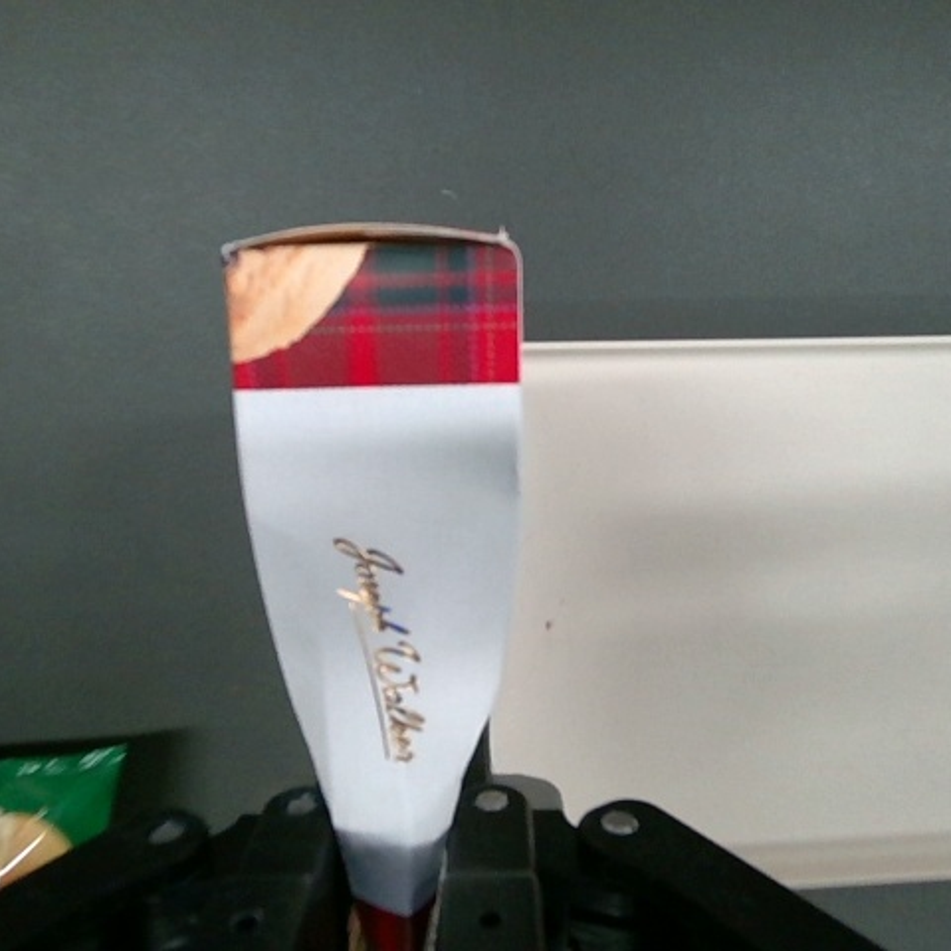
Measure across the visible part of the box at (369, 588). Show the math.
True size: about 4.0 cm
Endpoints: (263, 596), (512, 578)
Size in pixels = sqrt((512 - 263)^2 + (596 - 578)^2) = 250 px
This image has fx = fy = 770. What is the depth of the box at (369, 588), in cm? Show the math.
Distance = focal length * true size / size in pixels = 770 * 4.0 / 250 = 12.3 cm
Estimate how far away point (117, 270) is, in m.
0.326
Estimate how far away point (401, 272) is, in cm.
11.2
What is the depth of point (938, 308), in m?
0.352
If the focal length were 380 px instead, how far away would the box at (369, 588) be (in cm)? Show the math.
Distance = focal length * true size / size in pixels = 380 * 4.0 / 250 = 6.1 cm
